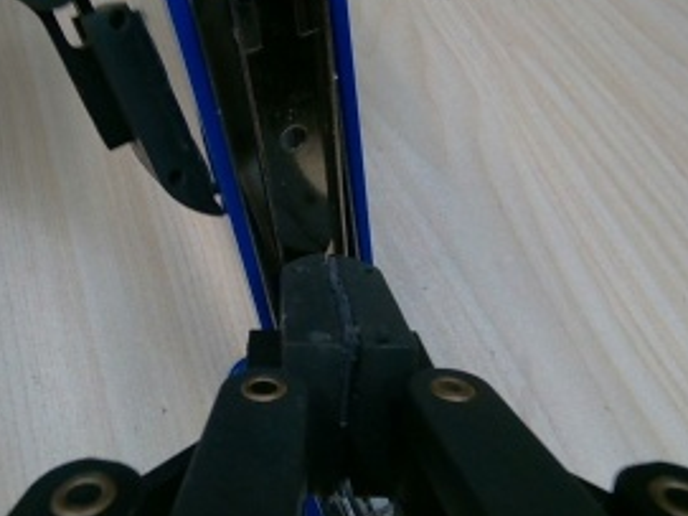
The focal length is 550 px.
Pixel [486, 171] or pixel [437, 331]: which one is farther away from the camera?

pixel [486, 171]

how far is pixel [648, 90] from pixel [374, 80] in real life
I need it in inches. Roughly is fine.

~4 in

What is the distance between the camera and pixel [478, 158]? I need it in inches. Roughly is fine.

~8 in

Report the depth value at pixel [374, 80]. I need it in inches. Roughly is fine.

~9 in

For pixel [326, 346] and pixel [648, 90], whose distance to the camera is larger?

pixel [648, 90]

